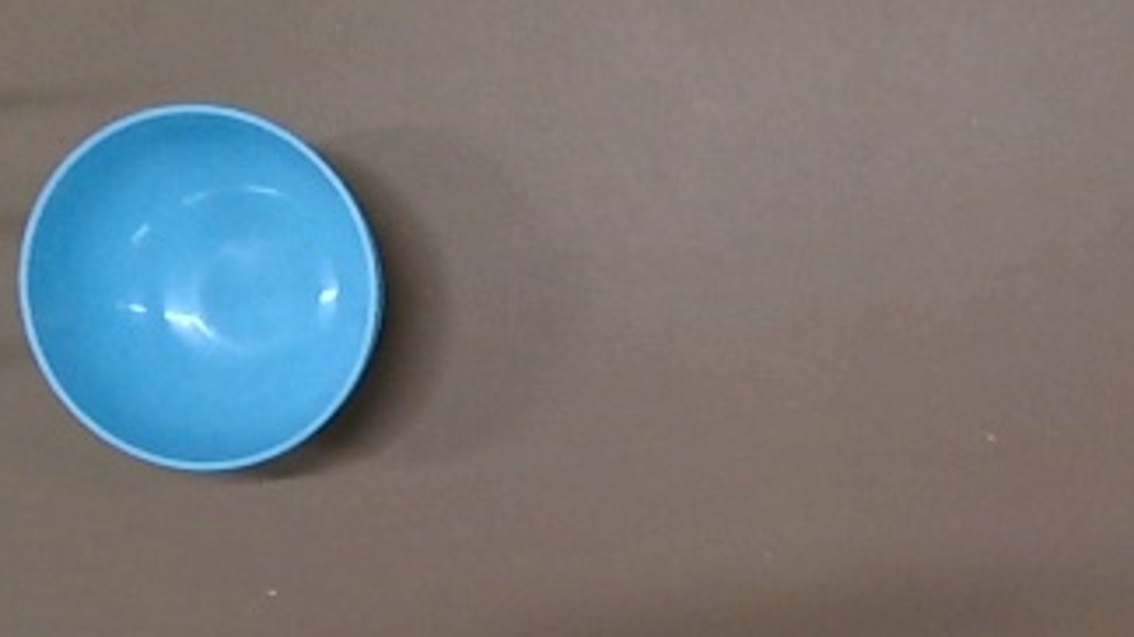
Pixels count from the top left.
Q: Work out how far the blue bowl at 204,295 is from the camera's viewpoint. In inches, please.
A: Approx. 21.3 in
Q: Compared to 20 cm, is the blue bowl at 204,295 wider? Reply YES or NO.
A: NO
